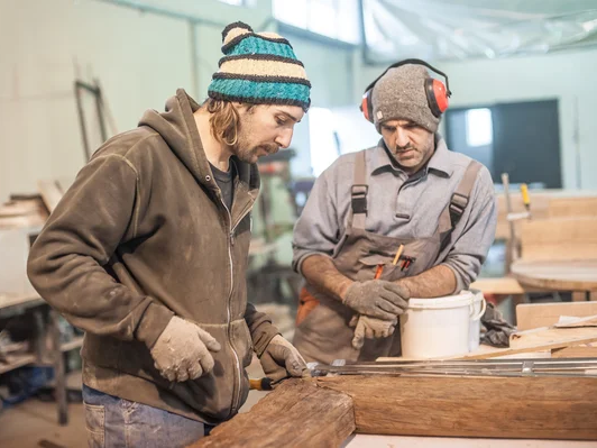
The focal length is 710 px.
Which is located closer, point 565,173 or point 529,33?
point 529,33

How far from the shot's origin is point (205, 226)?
178 cm

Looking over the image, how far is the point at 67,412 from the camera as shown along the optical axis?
5259 millimetres

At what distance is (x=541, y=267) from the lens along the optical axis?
3742 millimetres

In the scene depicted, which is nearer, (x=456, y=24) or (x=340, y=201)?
(x=340, y=201)

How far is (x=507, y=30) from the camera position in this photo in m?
7.16

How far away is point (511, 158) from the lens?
370 inches

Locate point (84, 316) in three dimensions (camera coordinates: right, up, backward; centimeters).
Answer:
(-47, -20, -156)

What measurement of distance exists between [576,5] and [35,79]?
4919mm

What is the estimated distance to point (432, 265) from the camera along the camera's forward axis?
8.45 ft

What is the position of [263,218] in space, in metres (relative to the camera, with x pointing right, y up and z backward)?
(-0.41, 0.07, -8.23)

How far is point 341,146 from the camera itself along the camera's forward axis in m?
8.29

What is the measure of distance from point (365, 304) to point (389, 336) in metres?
0.28

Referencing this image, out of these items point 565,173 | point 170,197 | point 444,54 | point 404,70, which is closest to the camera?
point 170,197

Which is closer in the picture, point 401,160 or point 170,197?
point 170,197

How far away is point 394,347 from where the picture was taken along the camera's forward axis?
2571mm

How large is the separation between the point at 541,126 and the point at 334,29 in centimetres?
323

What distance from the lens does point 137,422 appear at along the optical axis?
173 cm

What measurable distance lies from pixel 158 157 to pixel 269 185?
22.2 feet

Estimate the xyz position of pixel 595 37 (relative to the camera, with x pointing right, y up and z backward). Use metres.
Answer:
(2.67, 1.68, -6.36)

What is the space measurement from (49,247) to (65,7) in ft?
16.3

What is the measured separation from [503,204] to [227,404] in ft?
12.0

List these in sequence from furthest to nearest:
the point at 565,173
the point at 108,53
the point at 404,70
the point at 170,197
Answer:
the point at 565,173
the point at 108,53
the point at 404,70
the point at 170,197
